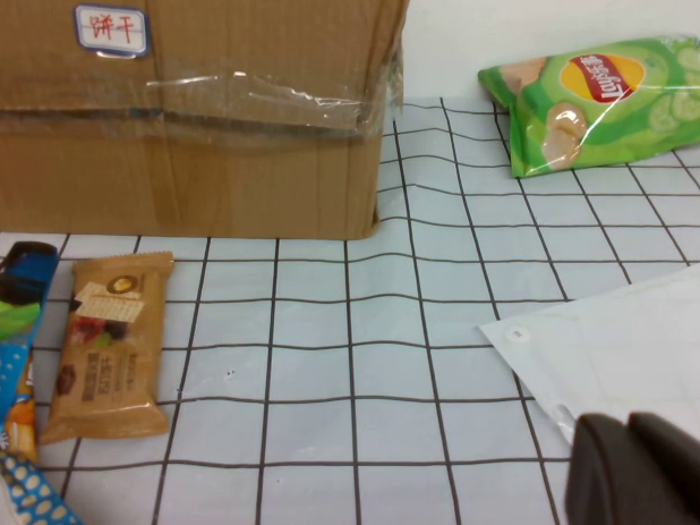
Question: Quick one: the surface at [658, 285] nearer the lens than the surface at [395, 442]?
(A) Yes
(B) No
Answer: (B) No

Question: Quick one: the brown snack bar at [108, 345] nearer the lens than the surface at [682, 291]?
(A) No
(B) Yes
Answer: (B) Yes

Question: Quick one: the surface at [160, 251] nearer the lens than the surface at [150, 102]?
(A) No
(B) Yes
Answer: (A) No

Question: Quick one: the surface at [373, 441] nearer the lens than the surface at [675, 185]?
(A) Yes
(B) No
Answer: (A) Yes

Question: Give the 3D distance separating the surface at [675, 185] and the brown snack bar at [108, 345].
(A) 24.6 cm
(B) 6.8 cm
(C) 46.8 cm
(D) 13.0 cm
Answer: (C) 46.8 cm

